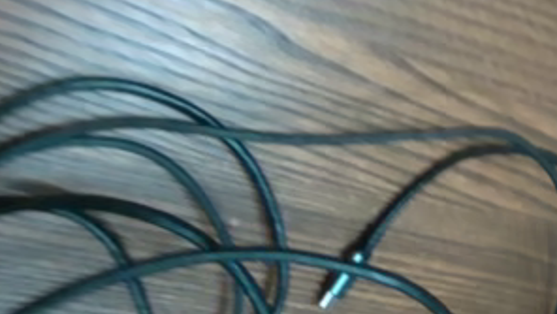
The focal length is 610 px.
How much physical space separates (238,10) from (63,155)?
81mm

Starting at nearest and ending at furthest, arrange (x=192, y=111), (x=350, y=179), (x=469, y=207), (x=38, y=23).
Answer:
(x=38, y=23), (x=192, y=111), (x=350, y=179), (x=469, y=207)

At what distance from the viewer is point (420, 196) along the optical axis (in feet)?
0.903

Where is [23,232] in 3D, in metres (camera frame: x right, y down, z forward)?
(-0.087, 0.026, 0.215)

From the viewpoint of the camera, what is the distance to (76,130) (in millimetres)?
216

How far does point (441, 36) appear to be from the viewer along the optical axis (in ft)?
0.880

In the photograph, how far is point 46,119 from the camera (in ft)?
0.698

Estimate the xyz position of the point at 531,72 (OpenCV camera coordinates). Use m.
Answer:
(0.123, -0.041, 0.290)

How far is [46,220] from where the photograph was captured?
8.53 inches

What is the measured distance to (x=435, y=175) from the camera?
27.5 centimetres

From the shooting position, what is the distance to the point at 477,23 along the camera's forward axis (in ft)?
0.900

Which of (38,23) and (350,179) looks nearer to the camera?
(38,23)

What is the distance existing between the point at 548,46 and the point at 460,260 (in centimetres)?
11.3

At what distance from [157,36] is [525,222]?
0.201 metres

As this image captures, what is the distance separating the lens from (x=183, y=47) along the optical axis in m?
0.227

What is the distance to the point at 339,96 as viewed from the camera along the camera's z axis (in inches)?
9.97

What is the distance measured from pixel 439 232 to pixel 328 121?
8.0cm

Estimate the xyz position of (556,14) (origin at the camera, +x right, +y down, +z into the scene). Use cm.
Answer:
(13.5, -6.9, 29.2)

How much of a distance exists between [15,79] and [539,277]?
0.860 feet

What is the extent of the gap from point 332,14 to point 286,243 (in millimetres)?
94

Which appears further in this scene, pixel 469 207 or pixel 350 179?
pixel 469 207

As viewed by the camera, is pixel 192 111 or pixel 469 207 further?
pixel 469 207

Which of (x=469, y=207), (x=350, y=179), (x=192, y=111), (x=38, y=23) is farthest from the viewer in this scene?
(x=469, y=207)
